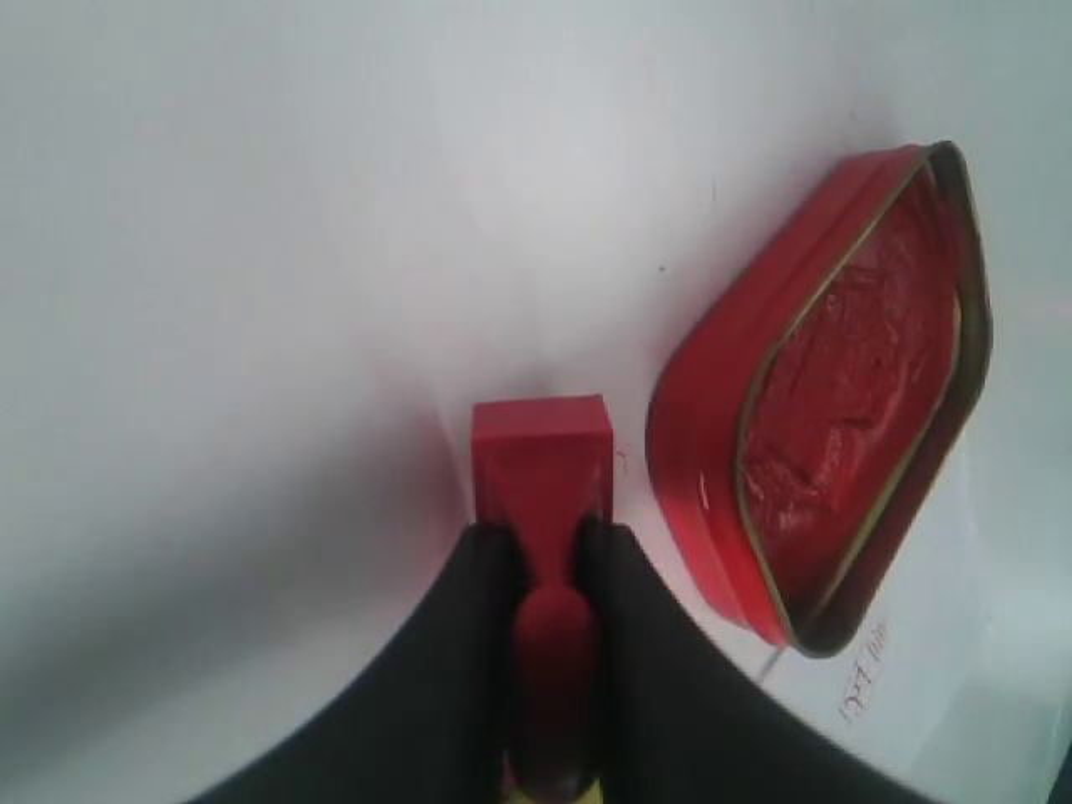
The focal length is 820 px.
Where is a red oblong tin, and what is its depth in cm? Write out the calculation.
Location: (873, 267)
Endpoints: (707, 601), (947, 142)
Apparent size = sqrt((947 - 707)**2 + (601 - 142)**2) = 518 px
Physical size ~ 14.1 cm
Distance = focal length * physical size / apparent size = 820 * 14.1 / 518 = 22.3 cm
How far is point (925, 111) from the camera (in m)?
0.27
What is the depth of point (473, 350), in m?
0.15
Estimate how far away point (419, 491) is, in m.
0.14
